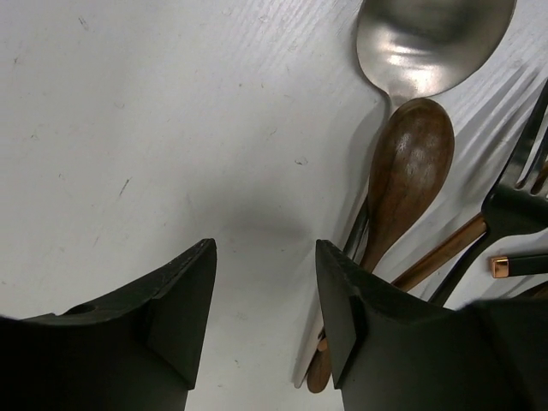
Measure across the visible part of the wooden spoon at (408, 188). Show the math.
Actual size ≈ 2.5 cm
Edge pixels: (370, 175), (434, 198)
Apparent size = sqrt((434 - 370)^2 + (198 - 175)^2) = 68 px
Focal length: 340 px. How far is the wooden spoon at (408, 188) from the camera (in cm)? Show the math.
Distance = focal length * actual size / apparent size = 340 * 2.5 / 68 = 12.5 cm
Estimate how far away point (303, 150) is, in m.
0.143
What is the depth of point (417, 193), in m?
0.126
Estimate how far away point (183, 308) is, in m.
0.100
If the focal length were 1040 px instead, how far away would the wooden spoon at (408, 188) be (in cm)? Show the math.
Distance = focal length * actual size / apparent size = 1040 * 2.5 / 68 = 38.2 cm
